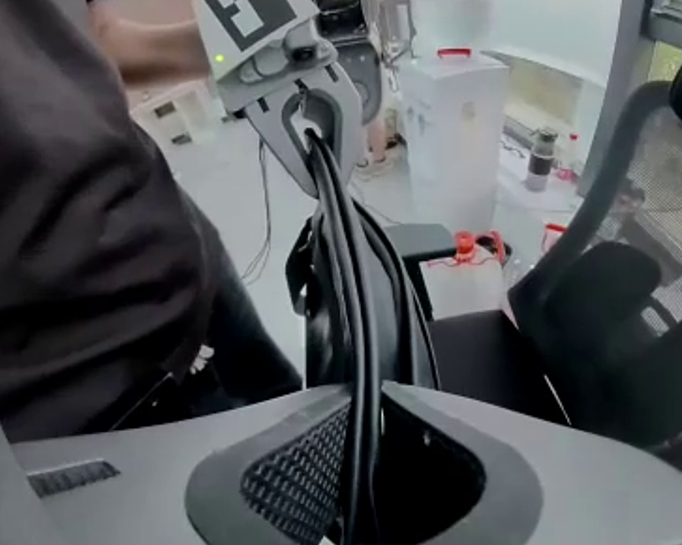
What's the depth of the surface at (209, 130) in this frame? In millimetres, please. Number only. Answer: 3497
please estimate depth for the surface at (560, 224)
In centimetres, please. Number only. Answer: 80.9
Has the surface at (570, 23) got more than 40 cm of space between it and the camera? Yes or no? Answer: Yes
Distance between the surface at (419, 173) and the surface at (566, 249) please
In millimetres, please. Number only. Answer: 800
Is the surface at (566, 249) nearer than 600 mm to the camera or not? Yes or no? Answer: Yes
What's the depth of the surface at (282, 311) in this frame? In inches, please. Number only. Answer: 59.5
